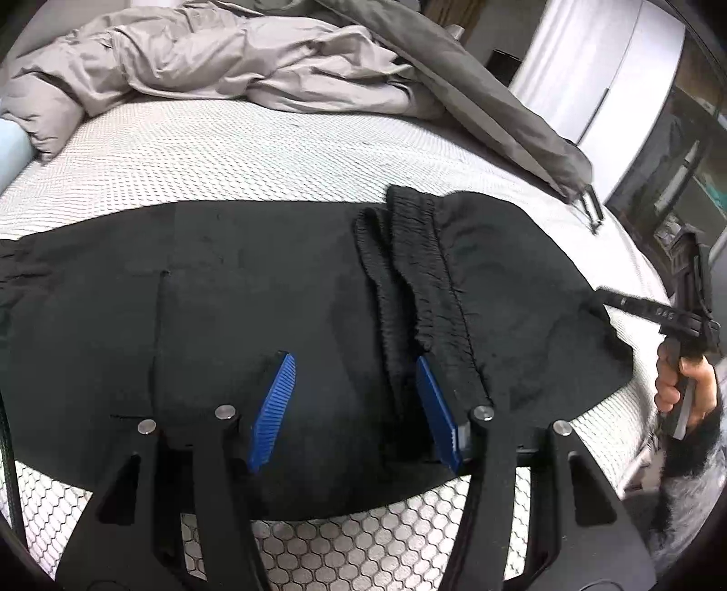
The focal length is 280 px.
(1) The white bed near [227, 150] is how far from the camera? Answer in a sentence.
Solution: Along the camera's viewing axis, the white bed near [227, 150] is 30.9 centimeters out.
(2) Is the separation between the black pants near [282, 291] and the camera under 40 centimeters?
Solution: Yes
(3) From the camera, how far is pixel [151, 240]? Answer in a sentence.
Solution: The z-distance from the camera to pixel [151, 240] is 18.0 centimeters.
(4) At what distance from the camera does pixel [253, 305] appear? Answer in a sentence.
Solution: From the viewpoint of this photo, pixel [253, 305] is 17.2 centimeters away.
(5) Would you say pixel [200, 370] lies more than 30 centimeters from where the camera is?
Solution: No
